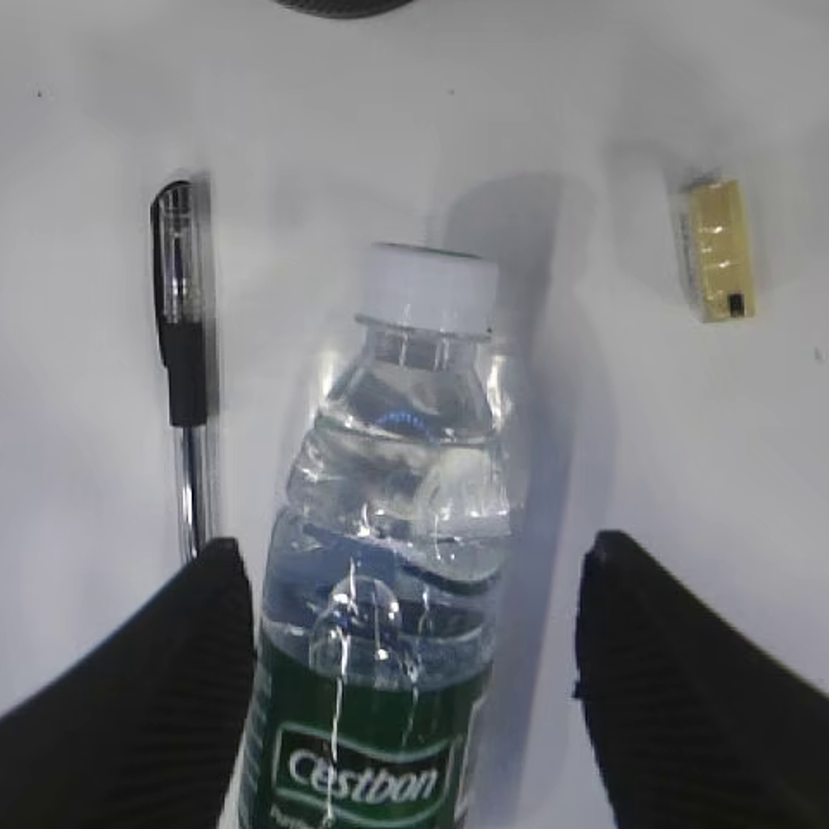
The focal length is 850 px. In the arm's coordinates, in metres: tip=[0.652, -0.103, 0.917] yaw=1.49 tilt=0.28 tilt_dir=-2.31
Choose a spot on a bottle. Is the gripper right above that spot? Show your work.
Bottle: at (387, 605)
Spot straight below the gripper: (484, 390)
Offset right in the image ≈ -0.018 m
Offset up in the image ≈ -0.044 m
Image right, in the arm's axes = (cos(yaw), sin(yaw)) = (cos(1.49), sin(1.49)) = (0.081, 0.997)
Image up, in the arm's axes = (-sin(yaw), cos(yaw)) = (-0.997, 0.081)
Move = offset right × image right + offset up × image up = -0.018 × (0.081, 0.997) + (-0.044) × (-0.997, 0.081) = (0.042, -0.022) m
Goal = tip + move = (0.652, -0.103) + (0.042, -0.022) = (0.694, -0.125) m
Distance to move = √(0.042² + (-0.022)²) = 0.047 m
Lined up (within 0.02 m)? 0.047 ≥ 0.02, so no
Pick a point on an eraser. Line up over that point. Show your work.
Eraser: at (719, 251)
Spot straight below the gripper: (484, 390)
Offset right in the image ≈ 0.052 m
Offset up in the image ≈ 0.034 m
Image right, in the arm's axes = (cos(yaw), sin(yaw)) = (cos(1.49), sin(1.49)) = (0.081, 0.997)
Image up, in the arm's axes = (-sin(yaw), cos(yaw)) = (-0.997, 0.081)
Move = offset right × image right + offset up × image up = 0.052 × (0.081, 0.997) + 0.034 × (-0.997, 0.081) = (-0.030, 0.055) m
Goal = tip + move = (0.652, -0.103) + (-0.030, 0.055) = (0.622, -0.048) m
Distance to move = √((-0.030)² + 0.055²) = 0.063 m
Lined up to begin with (within 0.02 m)? 0.063 ≥ 0.02, so no
